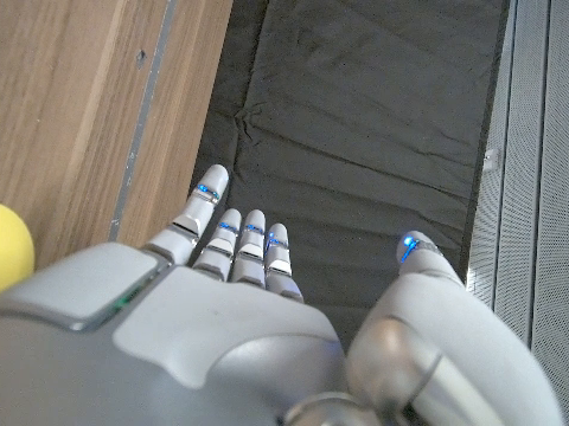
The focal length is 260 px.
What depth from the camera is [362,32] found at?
29.62 inches

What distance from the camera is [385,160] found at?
0.760 metres

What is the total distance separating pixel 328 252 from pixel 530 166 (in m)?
1.444

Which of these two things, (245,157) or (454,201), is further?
(454,201)

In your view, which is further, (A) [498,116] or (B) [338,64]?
(A) [498,116]

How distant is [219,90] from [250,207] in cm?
27.1

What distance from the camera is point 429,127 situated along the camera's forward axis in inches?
31.32

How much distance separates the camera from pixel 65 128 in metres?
0.178

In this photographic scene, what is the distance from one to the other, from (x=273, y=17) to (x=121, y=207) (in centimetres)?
64.6

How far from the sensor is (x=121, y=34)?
21.6 centimetres

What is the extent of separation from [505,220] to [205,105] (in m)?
1.724

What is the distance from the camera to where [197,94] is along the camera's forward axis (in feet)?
1.497

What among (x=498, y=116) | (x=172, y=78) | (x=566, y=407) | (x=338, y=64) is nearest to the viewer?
(x=172, y=78)

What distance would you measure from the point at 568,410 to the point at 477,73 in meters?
1.325

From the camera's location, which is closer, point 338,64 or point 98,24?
point 98,24

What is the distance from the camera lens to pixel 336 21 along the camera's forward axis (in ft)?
2.419

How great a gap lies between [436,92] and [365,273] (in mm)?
568

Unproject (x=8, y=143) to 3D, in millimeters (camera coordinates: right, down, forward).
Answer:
(-139, -32, 142)

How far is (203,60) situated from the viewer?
449 millimetres

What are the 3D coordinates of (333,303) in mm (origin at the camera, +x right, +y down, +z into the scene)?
(134, 226, 693)

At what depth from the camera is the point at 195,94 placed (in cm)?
44.4

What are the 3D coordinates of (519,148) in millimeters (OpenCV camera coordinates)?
(1364, -344, 1448)

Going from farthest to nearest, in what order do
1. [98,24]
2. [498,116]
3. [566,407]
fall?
1. [498,116]
2. [566,407]
3. [98,24]
